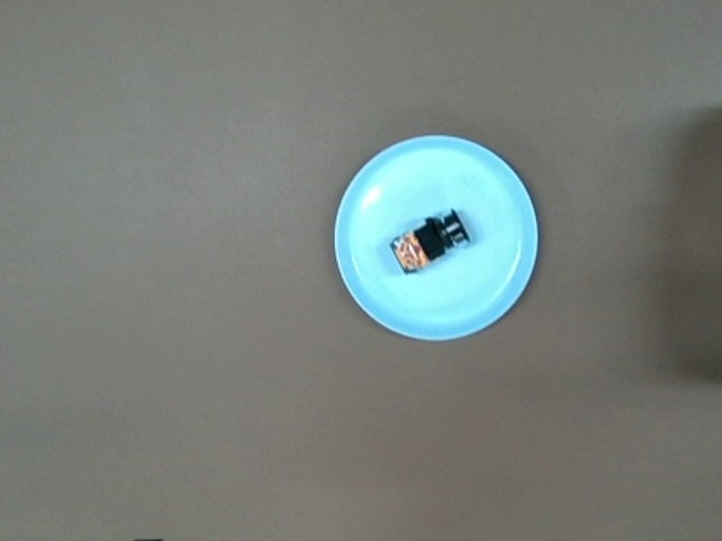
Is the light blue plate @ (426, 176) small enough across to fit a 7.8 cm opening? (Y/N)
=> N
